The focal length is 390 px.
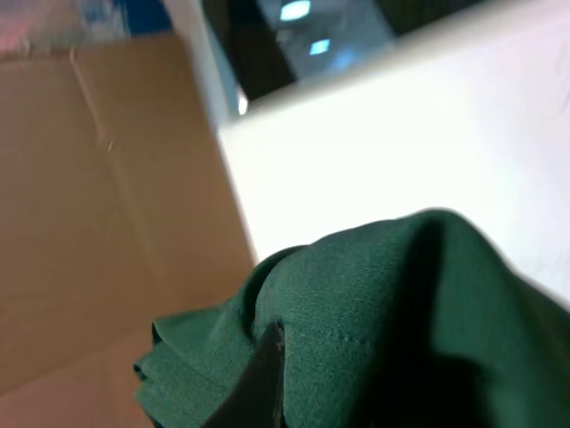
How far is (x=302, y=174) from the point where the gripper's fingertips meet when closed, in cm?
53.5

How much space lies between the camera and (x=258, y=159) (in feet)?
2.431

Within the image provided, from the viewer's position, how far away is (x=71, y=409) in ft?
1.992

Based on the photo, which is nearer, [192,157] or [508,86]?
[508,86]

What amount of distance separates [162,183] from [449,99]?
0.636 meters

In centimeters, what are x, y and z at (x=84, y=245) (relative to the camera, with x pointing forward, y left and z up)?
(77.3, 38.2, -6.0)

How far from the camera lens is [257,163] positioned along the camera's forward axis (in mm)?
750

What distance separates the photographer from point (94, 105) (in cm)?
76.8

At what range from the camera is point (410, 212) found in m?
0.440

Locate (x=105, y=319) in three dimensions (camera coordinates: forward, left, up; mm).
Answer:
(796, 355, -209)

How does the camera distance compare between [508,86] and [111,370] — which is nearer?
[508,86]

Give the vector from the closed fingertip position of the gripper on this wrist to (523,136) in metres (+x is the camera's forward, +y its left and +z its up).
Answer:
(0.206, -0.189, 0.099)

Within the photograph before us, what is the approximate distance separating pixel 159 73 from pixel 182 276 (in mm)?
431

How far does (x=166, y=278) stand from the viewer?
2.773 ft

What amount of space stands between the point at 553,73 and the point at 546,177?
0.081 metres

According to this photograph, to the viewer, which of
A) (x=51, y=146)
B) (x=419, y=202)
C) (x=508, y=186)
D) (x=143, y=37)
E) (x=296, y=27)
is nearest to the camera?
(x=508, y=186)

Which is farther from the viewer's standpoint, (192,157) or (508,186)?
(192,157)

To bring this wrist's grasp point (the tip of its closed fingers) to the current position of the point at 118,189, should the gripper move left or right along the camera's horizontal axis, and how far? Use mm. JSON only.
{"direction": "left", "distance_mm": 337}

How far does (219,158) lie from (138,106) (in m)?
0.193

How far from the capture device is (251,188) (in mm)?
812

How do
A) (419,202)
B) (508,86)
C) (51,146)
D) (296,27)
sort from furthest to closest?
(51,146)
(296,27)
(419,202)
(508,86)

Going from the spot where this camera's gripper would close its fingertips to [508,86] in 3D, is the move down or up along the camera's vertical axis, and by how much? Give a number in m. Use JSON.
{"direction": "up", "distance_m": 0.139}

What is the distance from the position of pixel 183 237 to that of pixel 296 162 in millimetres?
361

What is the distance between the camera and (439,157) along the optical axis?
1.243 feet

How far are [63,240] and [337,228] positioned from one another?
0.525 m

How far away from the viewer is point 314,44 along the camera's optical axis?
581mm

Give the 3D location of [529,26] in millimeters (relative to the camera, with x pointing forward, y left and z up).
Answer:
(273, -184, 142)
